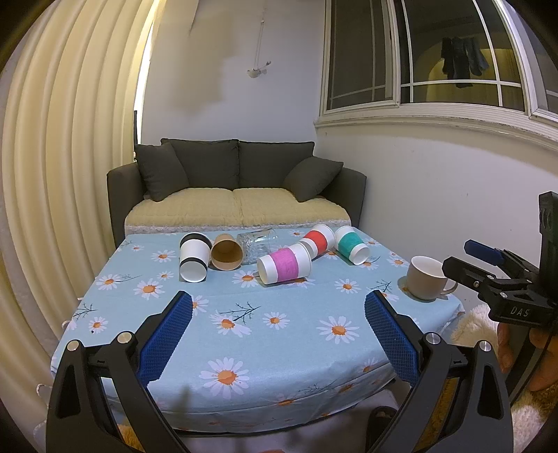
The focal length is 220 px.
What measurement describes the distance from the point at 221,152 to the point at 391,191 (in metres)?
1.05

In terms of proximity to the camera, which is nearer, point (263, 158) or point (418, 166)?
point (418, 166)

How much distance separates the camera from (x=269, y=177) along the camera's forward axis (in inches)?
56.43

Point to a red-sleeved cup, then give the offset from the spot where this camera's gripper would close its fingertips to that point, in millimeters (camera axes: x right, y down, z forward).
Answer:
[316, 239], offset (87, -19, 382)

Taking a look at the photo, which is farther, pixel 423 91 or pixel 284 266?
pixel 423 91

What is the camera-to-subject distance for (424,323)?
1.014 feet

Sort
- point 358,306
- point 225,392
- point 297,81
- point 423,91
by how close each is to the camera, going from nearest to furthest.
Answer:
point 225,392
point 358,306
point 423,91
point 297,81

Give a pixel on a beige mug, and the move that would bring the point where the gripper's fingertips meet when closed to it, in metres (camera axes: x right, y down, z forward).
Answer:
[426,278], offset (0.291, 0.054, 0.220)

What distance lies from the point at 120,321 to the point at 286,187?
1230 mm

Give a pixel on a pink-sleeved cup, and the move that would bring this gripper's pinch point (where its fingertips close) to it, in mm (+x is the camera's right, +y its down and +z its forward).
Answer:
(284,267), offset (8, 29, 269)

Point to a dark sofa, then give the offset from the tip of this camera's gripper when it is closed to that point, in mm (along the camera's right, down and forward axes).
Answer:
[237, 195], offset (-246, -252, 1079)

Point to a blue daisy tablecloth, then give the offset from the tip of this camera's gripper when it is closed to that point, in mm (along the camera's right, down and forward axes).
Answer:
(279, 335), offset (-1, 116, 164)

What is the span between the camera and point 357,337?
293 mm

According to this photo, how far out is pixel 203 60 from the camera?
1.14 metres

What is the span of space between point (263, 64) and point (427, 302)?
176.1cm

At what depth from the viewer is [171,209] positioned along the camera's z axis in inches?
35.73

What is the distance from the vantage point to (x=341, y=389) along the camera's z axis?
0.26 meters

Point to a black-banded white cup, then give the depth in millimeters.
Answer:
[193,257], 381 millimeters

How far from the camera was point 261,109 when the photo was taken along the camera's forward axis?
1423 millimetres

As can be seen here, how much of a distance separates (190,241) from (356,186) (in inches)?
37.00

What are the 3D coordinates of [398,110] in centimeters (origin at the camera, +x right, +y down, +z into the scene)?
(55.9, -58.4, 78.9)

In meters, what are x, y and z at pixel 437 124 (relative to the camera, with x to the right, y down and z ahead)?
(0.631, -0.438, 0.612)

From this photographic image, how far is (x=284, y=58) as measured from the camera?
127.9 cm
